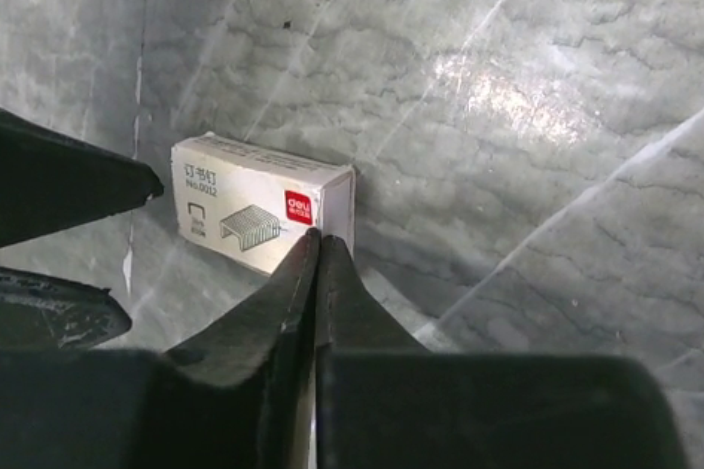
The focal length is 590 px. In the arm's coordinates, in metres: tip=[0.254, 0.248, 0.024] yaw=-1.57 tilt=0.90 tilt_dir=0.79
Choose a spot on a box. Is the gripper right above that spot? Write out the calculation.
Box: at (247, 200)
Where the gripper would land: (352, 237)
Gap right in the picture ~ -0.025 m
Gap up in the picture ~ 0.009 m
Picture right, in the arm's axes = (cos(yaw), sin(yaw)) = (cos(-1.57), sin(-1.57)) = (0.001, -1.000)
Picture up, in the arm's axes = (-sin(yaw), cos(yaw)) = (1.000, 0.001)
Move = gap right * picture right + gap up * picture up = -0.025 * (0.001, -1.000) + 0.009 * (1.000, 0.001) = (0.009, 0.025) m
Target = tip + move = (0.254, 0.248) + (0.009, 0.025) = (0.263, 0.273) m
Distance to move = sqrt(0.009**2 + 0.025**2) = 0.027 m
Lined up (within 0.02 m)? 0.027 >= 0.02, so no
